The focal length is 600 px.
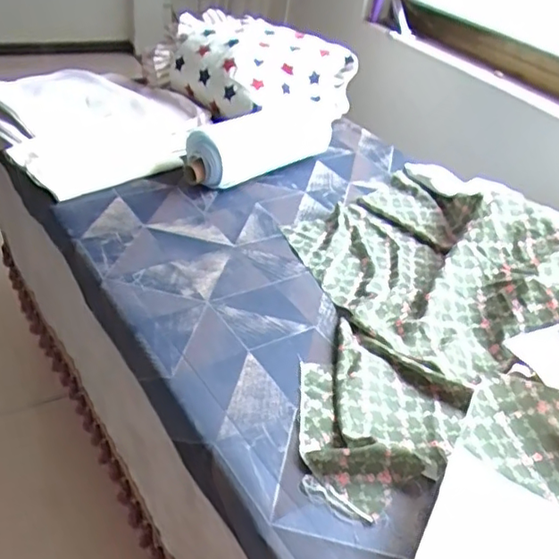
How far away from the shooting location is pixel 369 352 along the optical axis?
907mm

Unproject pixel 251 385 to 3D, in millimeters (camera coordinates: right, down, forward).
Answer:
(-40, 149, 843)

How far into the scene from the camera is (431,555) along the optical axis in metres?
0.595

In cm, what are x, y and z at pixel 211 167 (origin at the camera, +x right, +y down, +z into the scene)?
(-14.2, -23.3, 124.0)

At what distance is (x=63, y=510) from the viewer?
1.572m

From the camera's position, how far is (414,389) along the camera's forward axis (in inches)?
34.10

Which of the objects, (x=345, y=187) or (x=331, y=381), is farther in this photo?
(x=345, y=187)

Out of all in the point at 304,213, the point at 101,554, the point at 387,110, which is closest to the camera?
the point at 304,213

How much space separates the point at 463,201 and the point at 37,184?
859mm

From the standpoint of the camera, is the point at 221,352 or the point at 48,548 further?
the point at 48,548

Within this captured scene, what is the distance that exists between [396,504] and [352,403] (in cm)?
15.1

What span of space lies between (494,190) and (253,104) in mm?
598

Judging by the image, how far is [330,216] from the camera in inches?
47.64

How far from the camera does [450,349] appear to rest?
3.036 feet

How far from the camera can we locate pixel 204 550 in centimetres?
83.2

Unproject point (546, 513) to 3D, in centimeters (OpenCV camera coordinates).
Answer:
(29.7, 25.9, 66.5)

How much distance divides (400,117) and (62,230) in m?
1.010

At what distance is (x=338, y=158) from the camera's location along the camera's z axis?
1.468m

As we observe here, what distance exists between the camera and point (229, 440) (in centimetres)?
76.0

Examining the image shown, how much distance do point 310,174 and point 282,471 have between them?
0.791 m

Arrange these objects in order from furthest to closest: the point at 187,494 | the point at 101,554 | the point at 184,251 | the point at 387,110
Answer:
the point at 387,110
the point at 101,554
the point at 184,251
the point at 187,494

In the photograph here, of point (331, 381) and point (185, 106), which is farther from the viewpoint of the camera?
point (185, 106)

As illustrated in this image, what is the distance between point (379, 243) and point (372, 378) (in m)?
0.383
